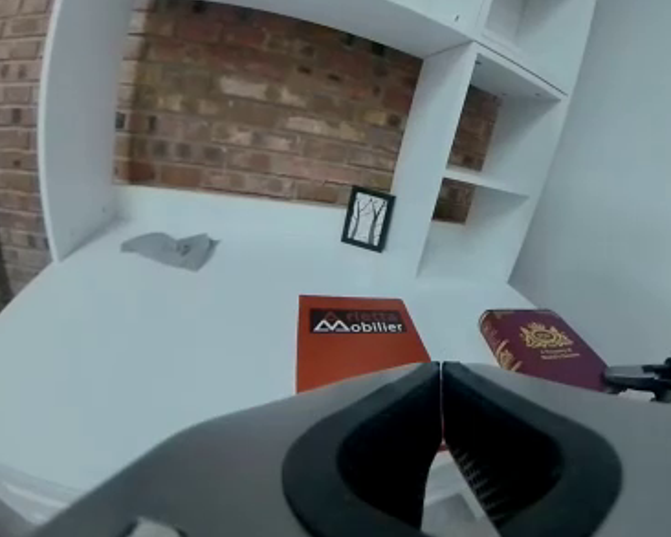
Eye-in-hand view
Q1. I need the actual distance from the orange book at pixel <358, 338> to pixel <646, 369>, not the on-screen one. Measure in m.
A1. 0.416 m

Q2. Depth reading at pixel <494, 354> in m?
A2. 0.394 m

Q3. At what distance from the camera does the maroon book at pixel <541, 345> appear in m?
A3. 0.344 m

